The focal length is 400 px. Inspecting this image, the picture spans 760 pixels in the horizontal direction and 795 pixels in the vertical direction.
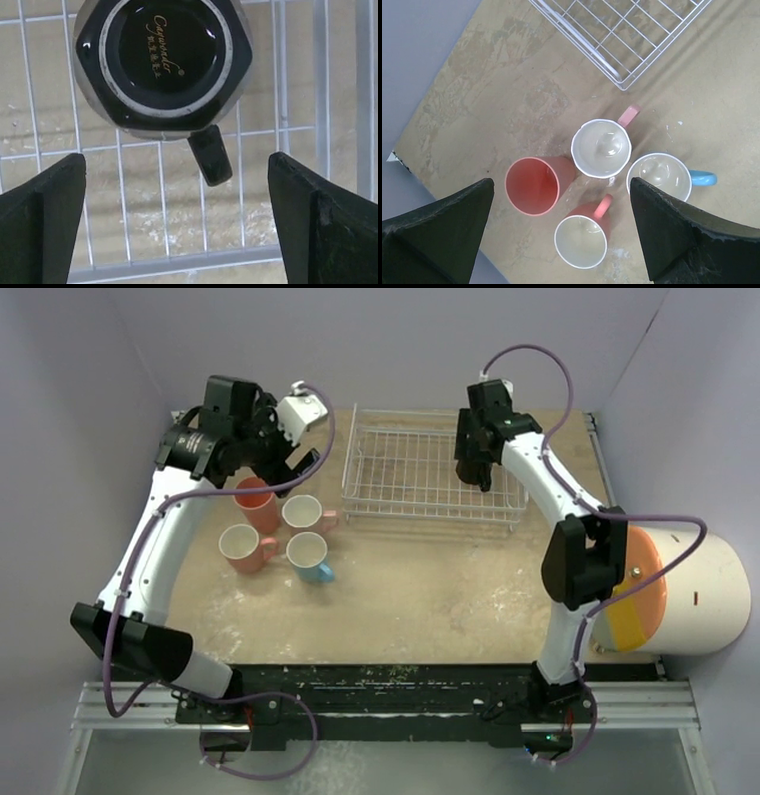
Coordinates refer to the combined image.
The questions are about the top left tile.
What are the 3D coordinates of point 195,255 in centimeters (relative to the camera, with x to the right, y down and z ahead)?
(0.5, 9.1, 32.2)

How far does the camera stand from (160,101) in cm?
13.9

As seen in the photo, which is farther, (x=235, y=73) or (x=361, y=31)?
(x=361, y=31)

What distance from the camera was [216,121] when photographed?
15.3cm

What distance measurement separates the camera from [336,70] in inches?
11.99

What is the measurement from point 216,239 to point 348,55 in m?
0.178

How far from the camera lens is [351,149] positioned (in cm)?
31.8

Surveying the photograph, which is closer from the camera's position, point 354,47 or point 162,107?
point 162,107

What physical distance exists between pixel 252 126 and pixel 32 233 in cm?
22.9

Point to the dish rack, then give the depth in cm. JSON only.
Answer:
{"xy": [363, 74], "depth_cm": 20.1}

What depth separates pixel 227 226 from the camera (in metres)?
0.321

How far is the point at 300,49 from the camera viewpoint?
0.298 m

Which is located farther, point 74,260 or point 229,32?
point 74,260

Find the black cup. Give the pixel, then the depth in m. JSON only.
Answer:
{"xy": [162, 46], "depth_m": 0.138}

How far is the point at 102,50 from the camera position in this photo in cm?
13.4

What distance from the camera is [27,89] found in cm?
28.5

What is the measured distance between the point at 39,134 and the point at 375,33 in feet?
0.879

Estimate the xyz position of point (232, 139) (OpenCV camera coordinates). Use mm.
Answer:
(34, -2, 307)

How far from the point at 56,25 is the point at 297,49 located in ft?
0.590
